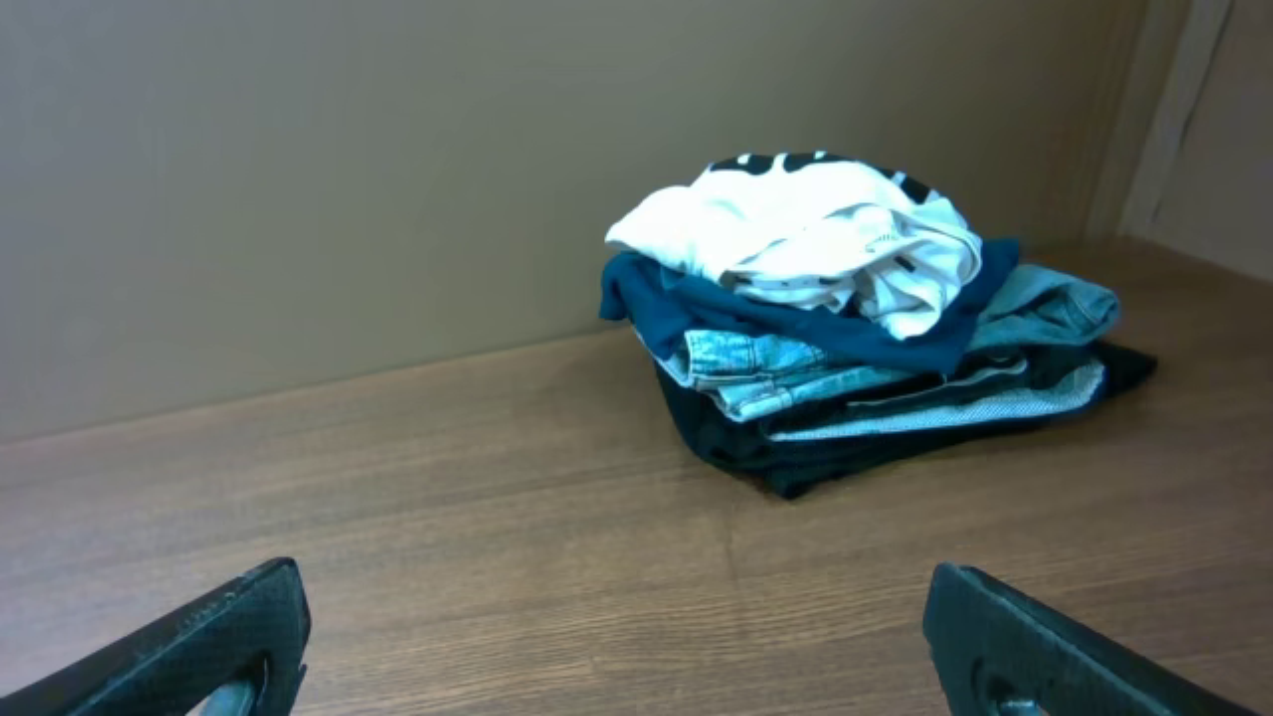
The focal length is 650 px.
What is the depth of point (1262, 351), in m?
0.435
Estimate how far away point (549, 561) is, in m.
0.367
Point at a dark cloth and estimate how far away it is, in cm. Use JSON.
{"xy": [669, 301], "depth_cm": 42.3}
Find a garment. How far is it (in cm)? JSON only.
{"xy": [802, 229], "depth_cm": 40.5}
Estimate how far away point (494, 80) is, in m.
0.515
